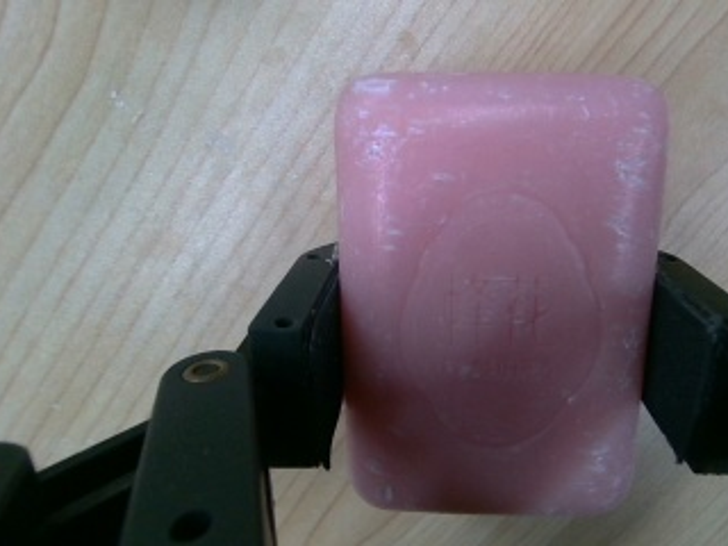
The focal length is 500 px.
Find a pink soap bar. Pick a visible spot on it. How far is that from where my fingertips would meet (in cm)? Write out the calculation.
Where the fingertips would meet: at (476, 306), depth: about 11.4 cm
Pink soap bar: at (499, 164), depth: about 6.9 cm
Forward = object depth - fingertip depth = 6.9 - 11.4 = -4.5 cm
Right of the fingertips: about -0.1 cm
Down from the fingertips: about -2.3 cm
Distance = sqrt(forward^2 + right^2 + down^2) = sqrt((-4.5)^2 + (-0.1)^2 + (-2.3)^2) = 5.1 cm
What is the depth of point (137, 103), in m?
0.11
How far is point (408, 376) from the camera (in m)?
0.08
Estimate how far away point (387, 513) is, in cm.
13.3
